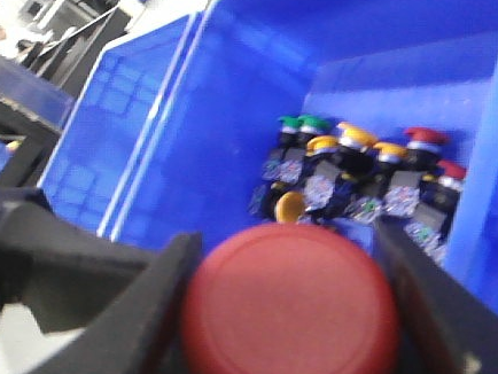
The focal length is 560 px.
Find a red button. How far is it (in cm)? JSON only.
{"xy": [290, 316], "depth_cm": 9.4}
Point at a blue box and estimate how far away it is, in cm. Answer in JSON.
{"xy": [256, 61], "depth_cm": 66.2}
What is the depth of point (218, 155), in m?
0.632
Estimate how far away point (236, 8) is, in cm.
63.6
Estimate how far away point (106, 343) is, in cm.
7.5
